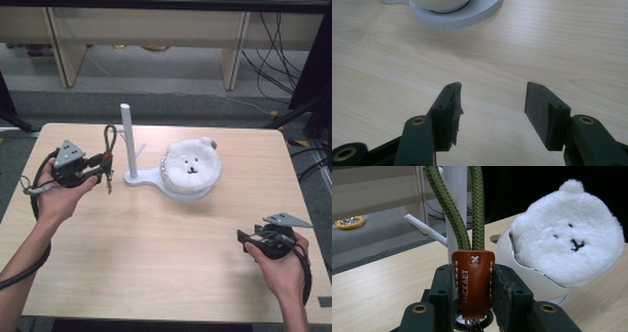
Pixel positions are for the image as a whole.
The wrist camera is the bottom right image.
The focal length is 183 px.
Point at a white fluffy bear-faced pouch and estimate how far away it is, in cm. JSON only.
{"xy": [564, 243], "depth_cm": 24.3}
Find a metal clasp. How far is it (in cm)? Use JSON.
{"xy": [476, 329], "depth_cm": 9.5}
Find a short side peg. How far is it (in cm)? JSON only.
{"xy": [423, 226], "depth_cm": 18.6}
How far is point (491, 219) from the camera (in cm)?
151.0
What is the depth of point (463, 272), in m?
0.090
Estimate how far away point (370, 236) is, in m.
1.776
